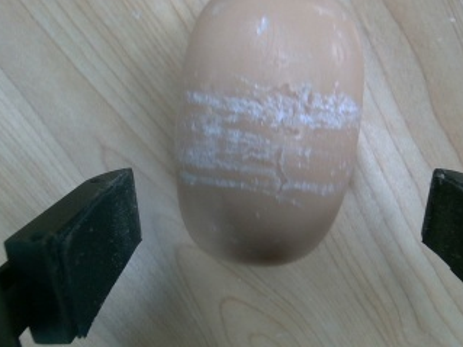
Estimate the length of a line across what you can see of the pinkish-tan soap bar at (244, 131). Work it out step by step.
Physical size ≈ 5.4 cm
Edges: (177, 131), (357, 131)
Size in pixels = 357 − 177 = 180 px
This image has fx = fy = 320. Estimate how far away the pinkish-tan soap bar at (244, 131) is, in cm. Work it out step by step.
Depth = focal length × physical size / size in pixels = 320 × 5.4 / 180 = 9.6 cm
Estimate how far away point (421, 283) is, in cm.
13.7
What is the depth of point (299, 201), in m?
0.095
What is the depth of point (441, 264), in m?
0.136
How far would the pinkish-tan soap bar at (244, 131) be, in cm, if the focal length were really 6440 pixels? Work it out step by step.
Depth = focal length × physical size / size in pixels = 6440 × 5.4 / 180 = 193.2 cm
